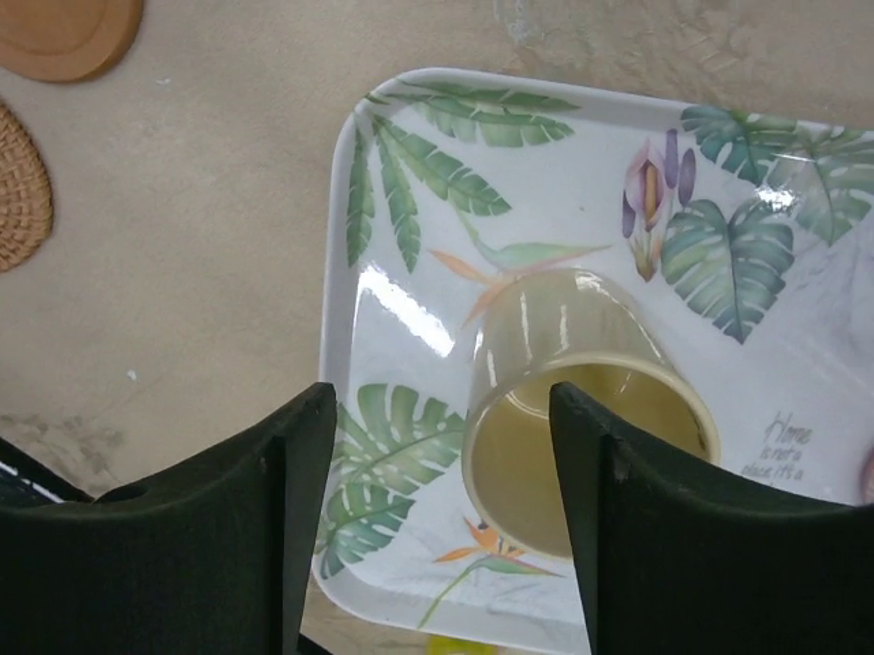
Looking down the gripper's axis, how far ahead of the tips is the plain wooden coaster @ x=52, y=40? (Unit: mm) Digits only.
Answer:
154
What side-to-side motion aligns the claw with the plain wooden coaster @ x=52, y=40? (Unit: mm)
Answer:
163 left
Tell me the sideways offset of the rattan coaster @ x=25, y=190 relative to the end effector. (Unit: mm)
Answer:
198 left
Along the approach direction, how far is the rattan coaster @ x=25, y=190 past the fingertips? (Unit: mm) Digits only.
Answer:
129
